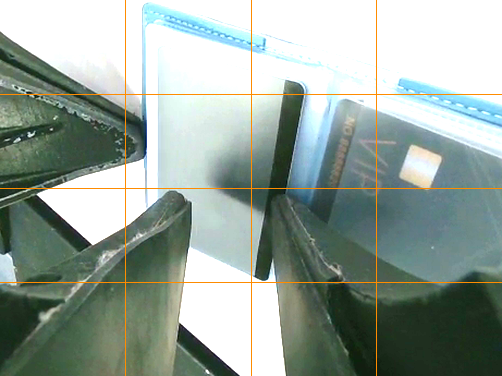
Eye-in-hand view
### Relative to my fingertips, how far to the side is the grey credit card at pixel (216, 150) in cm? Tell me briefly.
Just about 0.5 centimetres to the left.

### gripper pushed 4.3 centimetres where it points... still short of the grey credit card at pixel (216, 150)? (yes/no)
No

